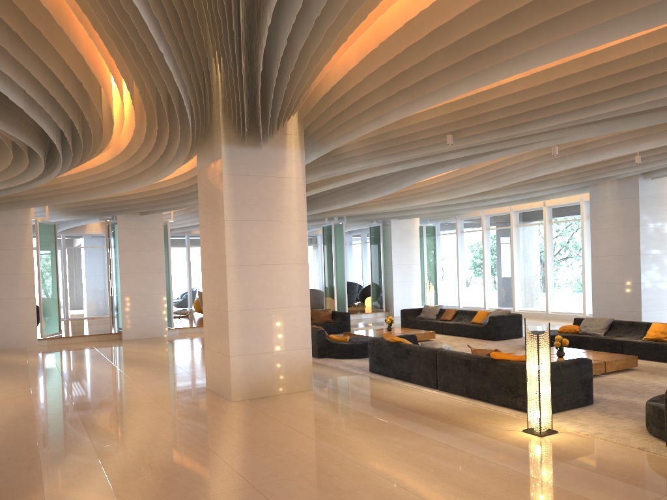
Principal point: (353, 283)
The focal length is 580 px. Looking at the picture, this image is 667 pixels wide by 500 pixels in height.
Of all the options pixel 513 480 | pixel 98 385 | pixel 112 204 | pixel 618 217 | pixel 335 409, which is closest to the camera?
pixel 513 480

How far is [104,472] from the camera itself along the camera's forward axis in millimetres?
5237

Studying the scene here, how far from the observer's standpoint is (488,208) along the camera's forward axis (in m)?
18.0

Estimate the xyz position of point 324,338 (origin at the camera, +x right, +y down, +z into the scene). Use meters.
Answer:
(-0.59, 1.09, 11.50)

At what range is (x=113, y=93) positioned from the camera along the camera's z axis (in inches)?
375

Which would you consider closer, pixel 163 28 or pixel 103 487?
pixel 163 28

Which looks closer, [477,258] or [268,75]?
[268,75]

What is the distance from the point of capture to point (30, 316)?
15347mm

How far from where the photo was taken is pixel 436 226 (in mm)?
22395

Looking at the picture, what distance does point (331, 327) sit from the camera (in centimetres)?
1562

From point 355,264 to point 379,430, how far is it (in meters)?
22.2

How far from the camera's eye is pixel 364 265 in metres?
27.4

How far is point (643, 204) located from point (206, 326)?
31.6 ft

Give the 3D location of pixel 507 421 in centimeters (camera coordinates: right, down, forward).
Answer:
(172, 155, 648)

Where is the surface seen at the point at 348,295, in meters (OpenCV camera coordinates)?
(-0.22, 0.52, 23.76)

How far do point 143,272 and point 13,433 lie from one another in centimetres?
1024

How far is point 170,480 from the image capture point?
499cm

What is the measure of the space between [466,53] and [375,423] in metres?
4.01

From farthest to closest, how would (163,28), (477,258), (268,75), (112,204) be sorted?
(477,258)
(112,204)
(268,75)
(163,28)

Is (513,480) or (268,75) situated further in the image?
(268,75)

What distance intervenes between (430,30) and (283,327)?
4.64 meters

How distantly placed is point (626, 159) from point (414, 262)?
10.7 meters

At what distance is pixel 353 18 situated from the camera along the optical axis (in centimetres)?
521
